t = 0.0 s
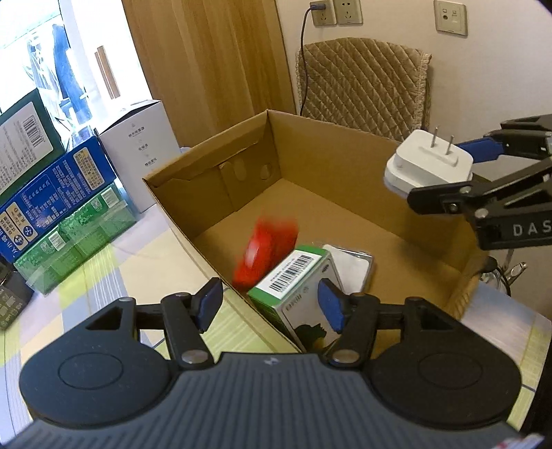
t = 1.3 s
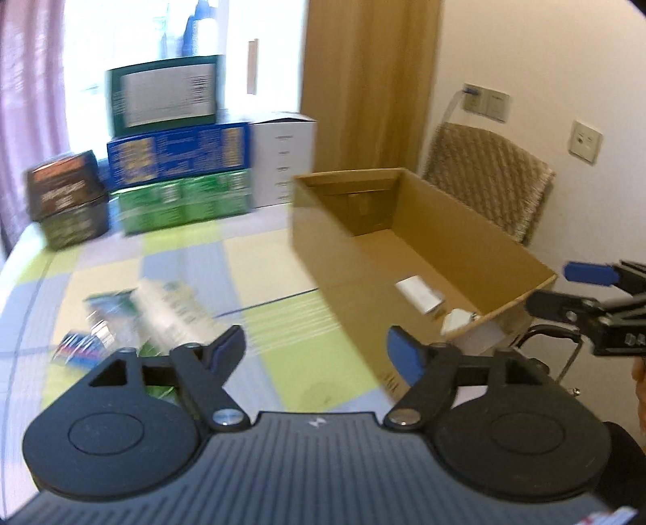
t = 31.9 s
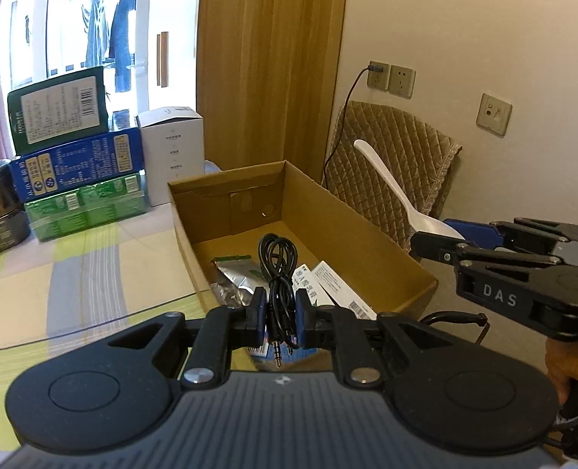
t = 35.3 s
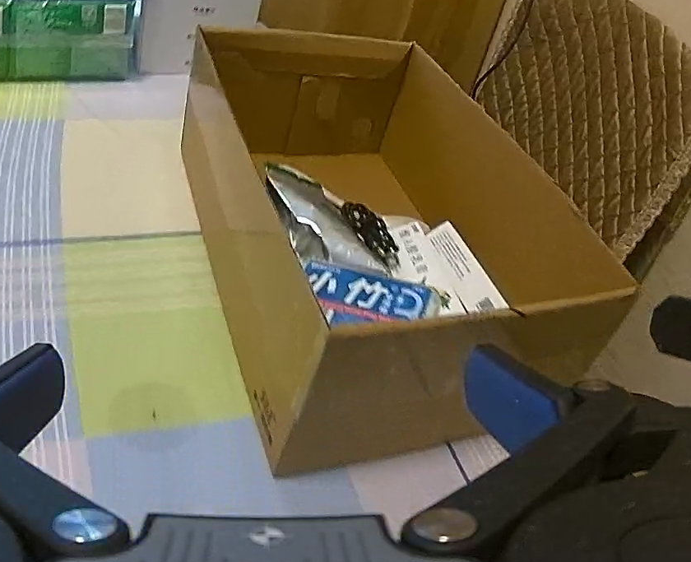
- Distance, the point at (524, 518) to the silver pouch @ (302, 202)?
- 33.6 centimeters.
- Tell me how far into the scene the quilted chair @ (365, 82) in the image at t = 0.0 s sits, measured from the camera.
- 59.6 centimeters.
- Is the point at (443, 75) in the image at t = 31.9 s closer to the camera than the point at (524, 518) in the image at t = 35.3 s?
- Nope.
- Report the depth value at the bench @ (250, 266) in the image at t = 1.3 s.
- 46.4 centimeters.
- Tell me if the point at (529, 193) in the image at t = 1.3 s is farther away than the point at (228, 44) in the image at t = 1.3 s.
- Nope.
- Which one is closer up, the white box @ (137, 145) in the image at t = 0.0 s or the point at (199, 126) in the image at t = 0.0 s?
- The white box @ (137, 145) in the image at t = 0.0 s.
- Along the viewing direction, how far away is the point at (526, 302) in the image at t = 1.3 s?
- 17.3 centimeters.
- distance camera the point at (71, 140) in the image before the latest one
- 38.1 centimeters.
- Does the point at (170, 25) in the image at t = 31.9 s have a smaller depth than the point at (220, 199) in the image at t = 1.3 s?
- Nope.
